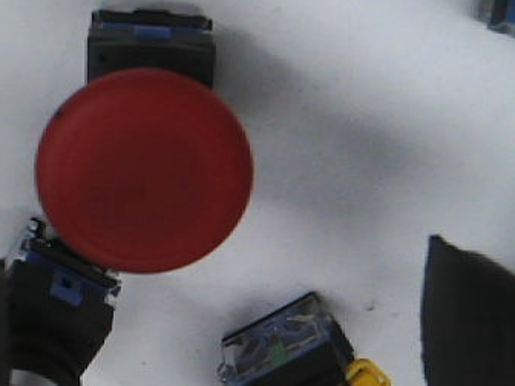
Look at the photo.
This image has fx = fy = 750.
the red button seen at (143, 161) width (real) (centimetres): 3.8
